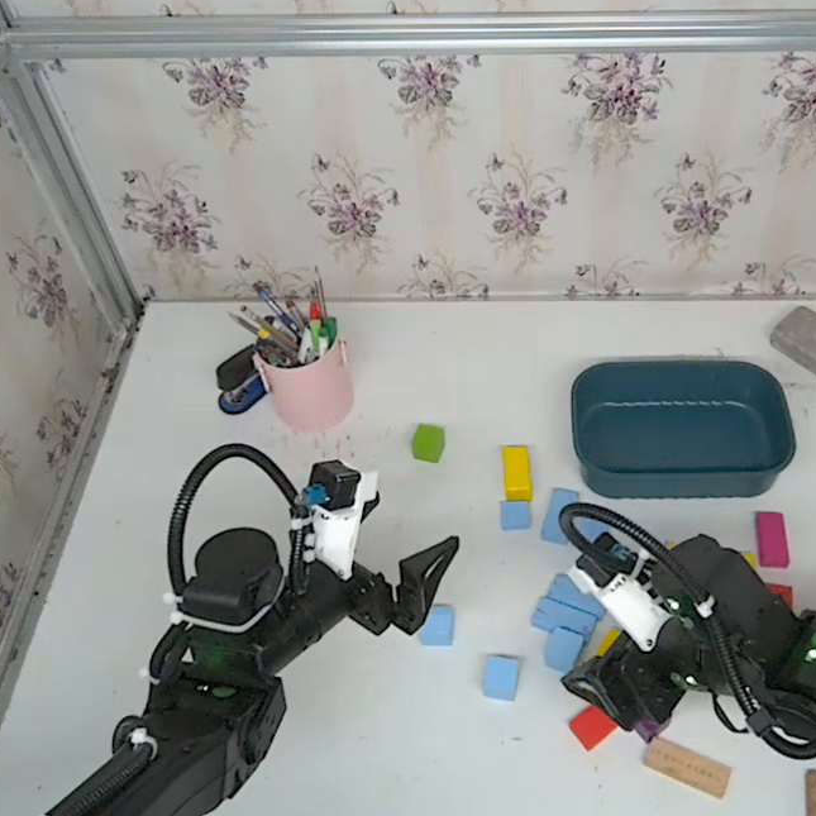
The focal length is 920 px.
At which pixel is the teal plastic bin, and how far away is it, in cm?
(643, 428), 110.0 cm
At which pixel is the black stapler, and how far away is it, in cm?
(242, 381), 108.6 cm
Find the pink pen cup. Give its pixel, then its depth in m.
(315, 396), 1.033 m
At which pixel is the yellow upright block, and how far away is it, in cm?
(515, 463), 105.0 cm
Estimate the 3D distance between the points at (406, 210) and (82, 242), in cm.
39.7
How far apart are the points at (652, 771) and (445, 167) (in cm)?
70.8
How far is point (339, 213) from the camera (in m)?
1.16
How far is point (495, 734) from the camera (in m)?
0.87
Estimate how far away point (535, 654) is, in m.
0.92
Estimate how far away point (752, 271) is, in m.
1.25
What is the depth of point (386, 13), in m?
0.98
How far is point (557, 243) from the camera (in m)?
1.21
